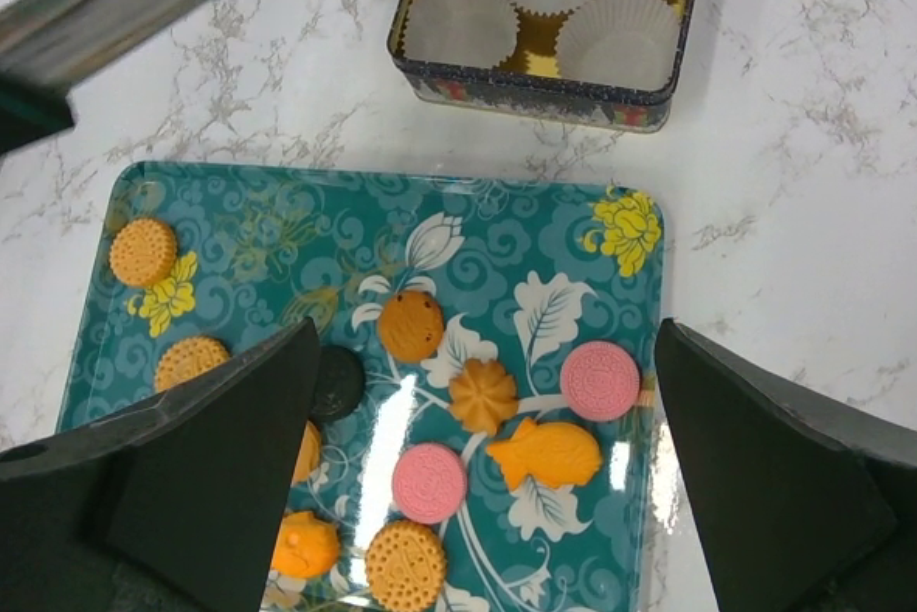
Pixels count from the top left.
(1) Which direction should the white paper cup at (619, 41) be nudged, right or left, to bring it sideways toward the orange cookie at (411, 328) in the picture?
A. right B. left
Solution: B.
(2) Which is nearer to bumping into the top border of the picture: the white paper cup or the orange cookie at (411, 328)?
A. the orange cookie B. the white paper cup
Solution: B.
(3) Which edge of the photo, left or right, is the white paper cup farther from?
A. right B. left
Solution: B.
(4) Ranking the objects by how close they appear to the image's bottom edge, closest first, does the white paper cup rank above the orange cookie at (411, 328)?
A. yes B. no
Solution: B.
